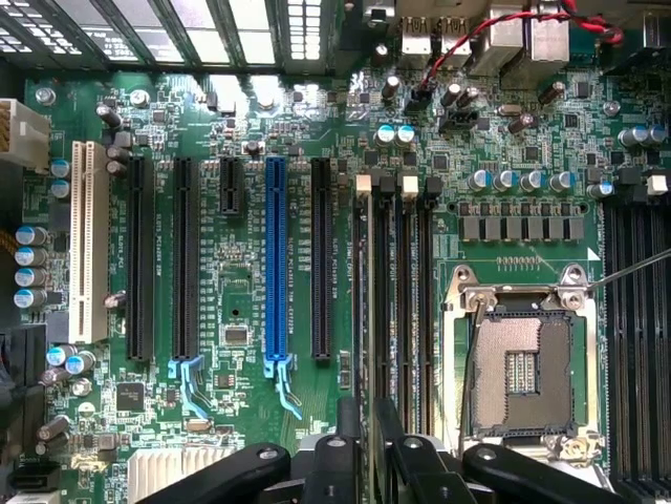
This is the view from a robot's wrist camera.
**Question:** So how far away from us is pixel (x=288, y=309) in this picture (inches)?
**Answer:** 7.6 inches

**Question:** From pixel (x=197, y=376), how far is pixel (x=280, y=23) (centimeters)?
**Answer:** 15.4 centimeters

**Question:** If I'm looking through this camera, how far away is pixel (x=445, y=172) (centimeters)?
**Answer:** 19.9 centimeters

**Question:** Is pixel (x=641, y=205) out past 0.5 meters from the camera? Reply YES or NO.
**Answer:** NO

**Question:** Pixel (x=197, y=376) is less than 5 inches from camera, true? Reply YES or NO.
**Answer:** NO

